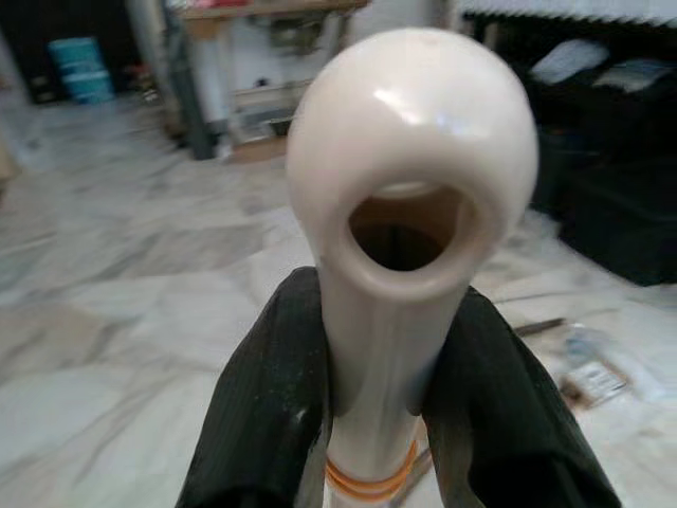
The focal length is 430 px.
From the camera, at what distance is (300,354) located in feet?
0.22

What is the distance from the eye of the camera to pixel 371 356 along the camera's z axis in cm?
6.7

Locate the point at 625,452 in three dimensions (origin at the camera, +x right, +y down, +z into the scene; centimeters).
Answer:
(58.1, 40.8, 87.4)

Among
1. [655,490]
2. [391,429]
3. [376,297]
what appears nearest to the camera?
[376,297]

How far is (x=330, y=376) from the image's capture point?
69mm

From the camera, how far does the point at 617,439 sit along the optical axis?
0.90 m

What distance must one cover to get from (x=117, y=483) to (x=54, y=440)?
20.1 cm

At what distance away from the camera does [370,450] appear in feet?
0.30

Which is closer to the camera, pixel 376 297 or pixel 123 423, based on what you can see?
pixel 376 297

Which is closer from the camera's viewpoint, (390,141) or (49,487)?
(390,141)

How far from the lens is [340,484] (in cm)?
9.9

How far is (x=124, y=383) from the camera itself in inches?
41.69

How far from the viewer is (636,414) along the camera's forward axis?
3.074 feet

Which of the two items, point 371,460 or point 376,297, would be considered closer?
point 376,297

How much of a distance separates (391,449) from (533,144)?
70mm

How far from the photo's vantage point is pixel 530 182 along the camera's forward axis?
70 mm

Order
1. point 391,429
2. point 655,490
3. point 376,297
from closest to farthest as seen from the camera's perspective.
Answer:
point 376,297 → point 391,429 → point 655,490

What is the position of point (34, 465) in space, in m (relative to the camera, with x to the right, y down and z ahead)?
(-0.639, 0.446, 0.903)

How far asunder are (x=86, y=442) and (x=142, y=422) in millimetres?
115

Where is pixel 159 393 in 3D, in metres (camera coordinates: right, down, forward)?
(-0.433, 0.338, 1.029)

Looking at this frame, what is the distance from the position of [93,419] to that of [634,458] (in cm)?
115.8

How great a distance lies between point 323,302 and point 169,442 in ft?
3.32
